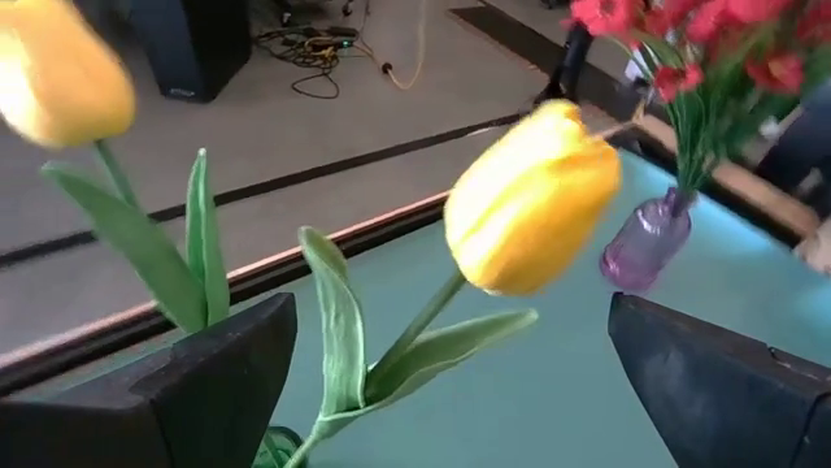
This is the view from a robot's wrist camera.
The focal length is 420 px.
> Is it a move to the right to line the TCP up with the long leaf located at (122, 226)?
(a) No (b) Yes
(a)
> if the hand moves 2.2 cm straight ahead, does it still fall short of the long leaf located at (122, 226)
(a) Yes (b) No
(a)
